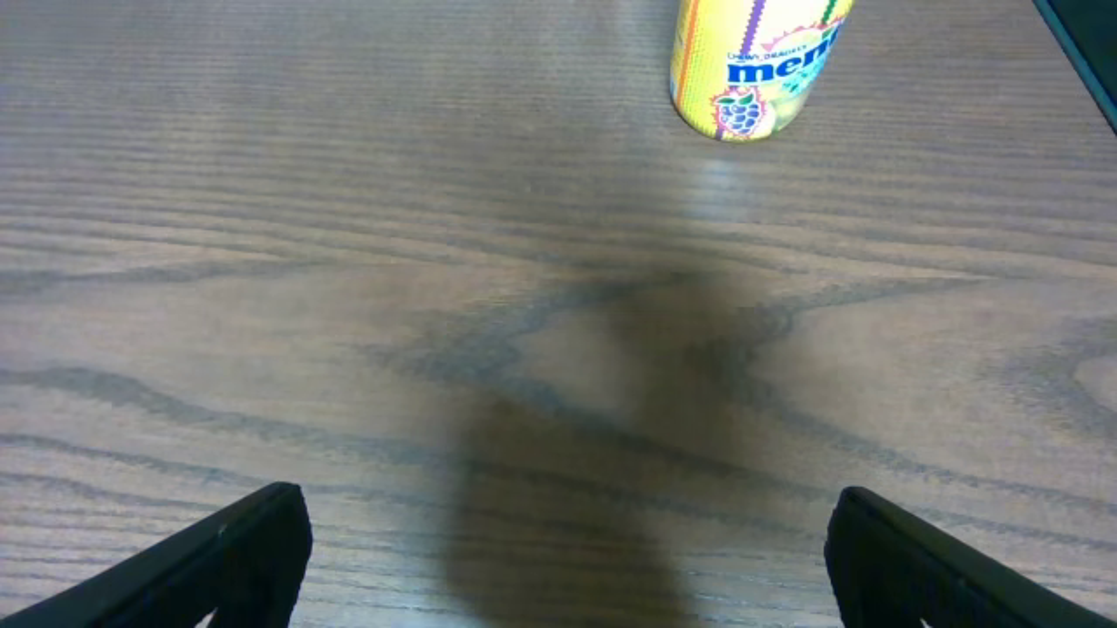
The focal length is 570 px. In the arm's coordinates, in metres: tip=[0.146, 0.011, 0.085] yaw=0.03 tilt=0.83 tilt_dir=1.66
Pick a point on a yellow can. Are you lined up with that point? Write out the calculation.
Yellow can: at (754, 44)
Spot straight below the gripper: (574, 523)
Error right in the picture ≈ 0.060 m
Error up in the picture ≈ 0.148 m
Picture right, in the arm's axes = (cos(yaw), sin(yaw)) = (cos(0.03), sin(0.03)) = (1.000, 0.030)
Picture up, in the arm's axes = (-sin(yaw), cos(yaw)) = (-0.030, 1.000)
Move = error right · picture right + error up · picture up = 0.060 · (1.000, 0.030) + 0.148 · (-0.030, 1.000) = (0.056, 0.150) m
Goal = tip + move = (0.146, 0.011) + (0.056, 0.150) = (0.202, 0.161) m
Length of the move = √(0.056² + 0.150²) = 0.160 m
Lined up (within 0.02 m)? 0.160 ≥ 0.02, so no
